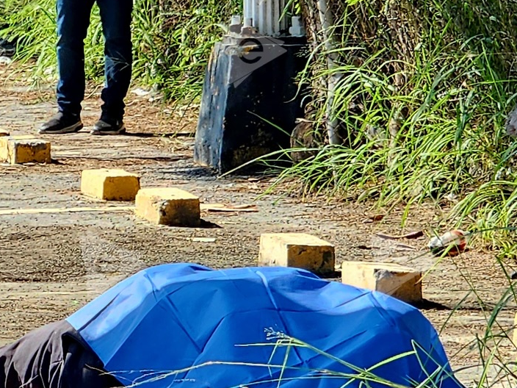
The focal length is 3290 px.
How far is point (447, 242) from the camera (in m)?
13.687
